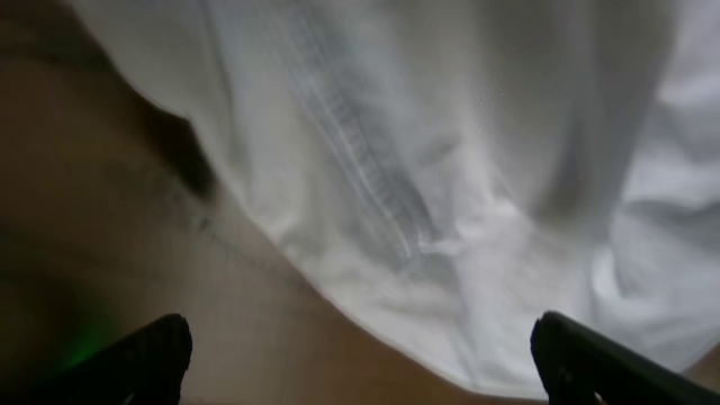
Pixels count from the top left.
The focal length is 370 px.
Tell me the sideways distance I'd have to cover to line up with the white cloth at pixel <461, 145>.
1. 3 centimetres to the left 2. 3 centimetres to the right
2
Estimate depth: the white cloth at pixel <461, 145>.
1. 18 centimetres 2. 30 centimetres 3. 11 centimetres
3
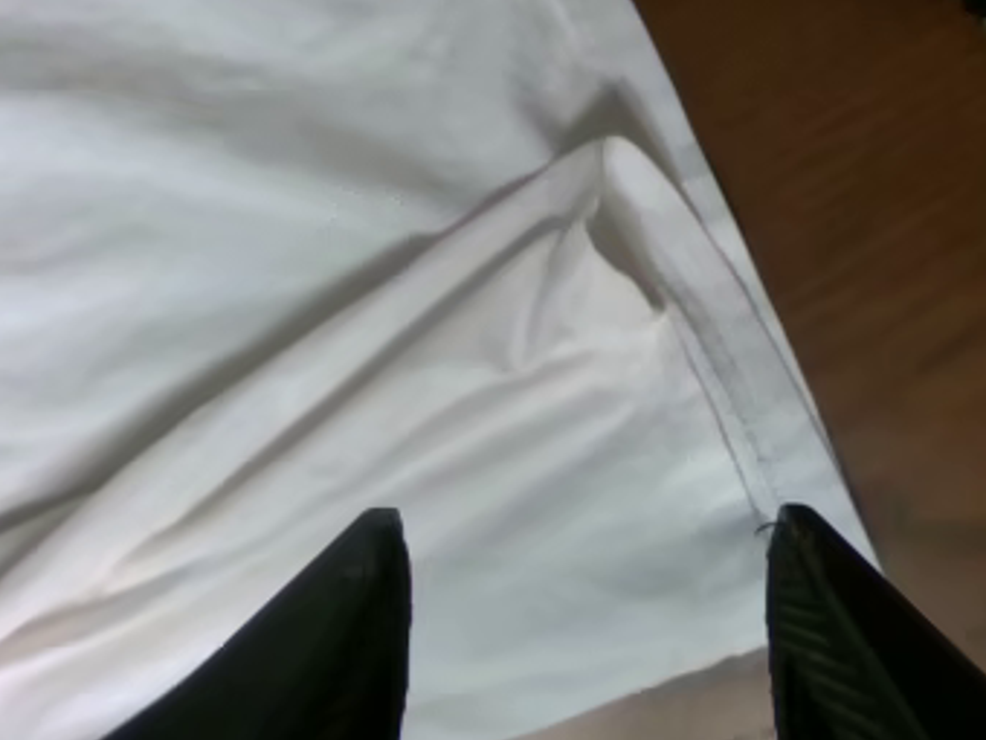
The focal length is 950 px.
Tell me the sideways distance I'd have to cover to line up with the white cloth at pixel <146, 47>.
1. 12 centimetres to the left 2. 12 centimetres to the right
1
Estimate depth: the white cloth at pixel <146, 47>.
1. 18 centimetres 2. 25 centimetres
2
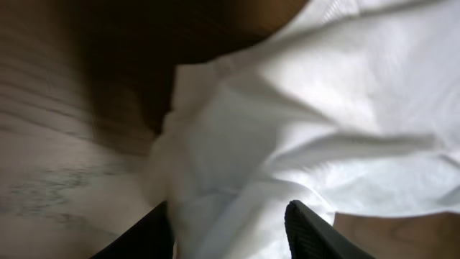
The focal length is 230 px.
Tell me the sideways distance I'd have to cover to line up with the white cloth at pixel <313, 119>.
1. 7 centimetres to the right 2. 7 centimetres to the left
1
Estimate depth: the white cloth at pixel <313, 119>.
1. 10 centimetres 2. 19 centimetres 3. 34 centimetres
2
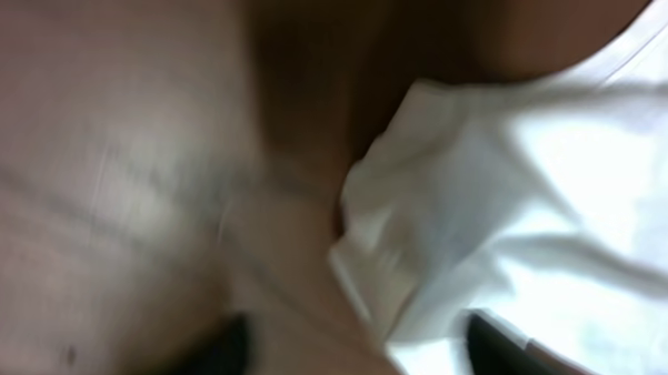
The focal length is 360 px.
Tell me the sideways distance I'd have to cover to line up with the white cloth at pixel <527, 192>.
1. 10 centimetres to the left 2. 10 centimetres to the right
2
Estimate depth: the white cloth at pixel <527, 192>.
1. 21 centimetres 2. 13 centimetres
1
